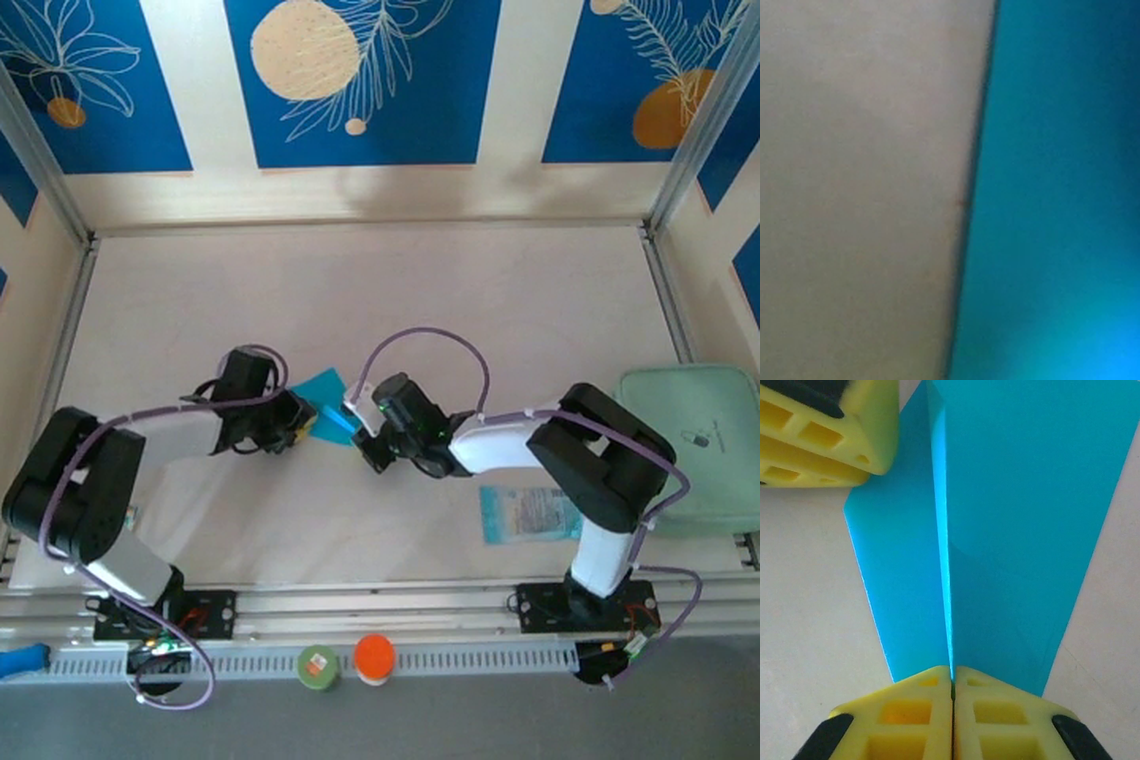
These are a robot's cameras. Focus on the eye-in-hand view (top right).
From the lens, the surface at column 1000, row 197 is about 85 mm away.
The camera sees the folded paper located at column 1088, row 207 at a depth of 94 mm.
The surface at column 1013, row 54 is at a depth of 77 mm.
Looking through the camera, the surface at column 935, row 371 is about 94 mm away.
